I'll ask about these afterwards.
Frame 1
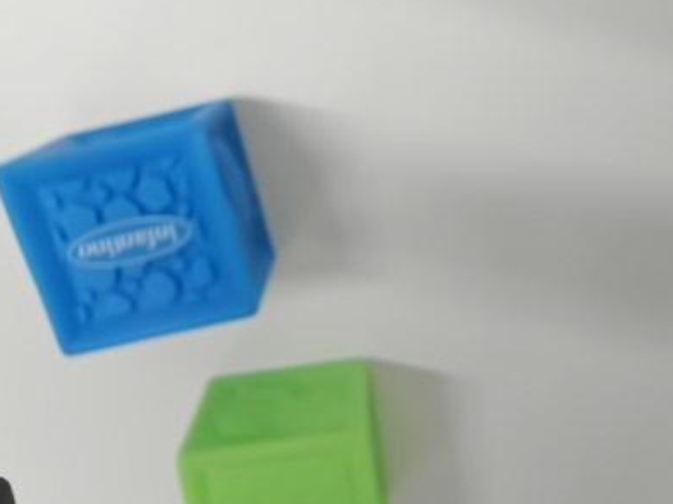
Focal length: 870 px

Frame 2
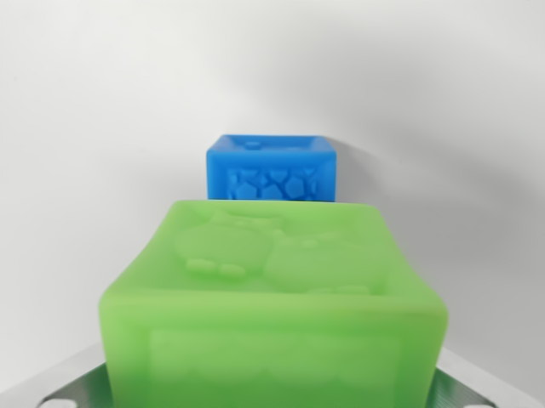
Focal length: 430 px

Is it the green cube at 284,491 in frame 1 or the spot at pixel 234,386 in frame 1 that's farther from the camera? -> the spot at pixel 234,386 in frame 1
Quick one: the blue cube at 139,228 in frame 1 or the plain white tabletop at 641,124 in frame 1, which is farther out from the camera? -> the plain white tabletop
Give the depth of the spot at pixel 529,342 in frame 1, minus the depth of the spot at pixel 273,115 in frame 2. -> 0.061 m
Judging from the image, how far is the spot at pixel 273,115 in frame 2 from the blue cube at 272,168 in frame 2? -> 0.054 m
